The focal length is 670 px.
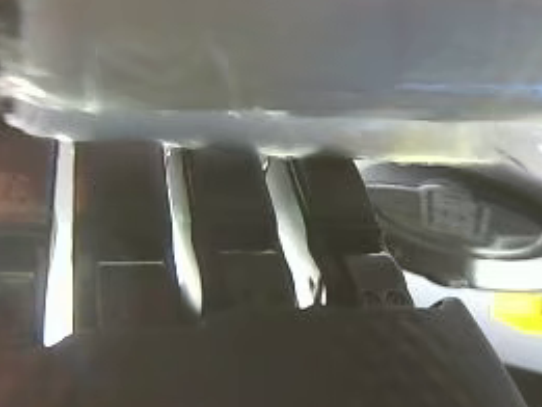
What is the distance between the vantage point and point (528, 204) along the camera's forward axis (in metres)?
0.322

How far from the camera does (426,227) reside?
41.0 centimetres

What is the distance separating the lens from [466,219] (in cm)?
38.3

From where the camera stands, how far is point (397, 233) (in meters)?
0.429
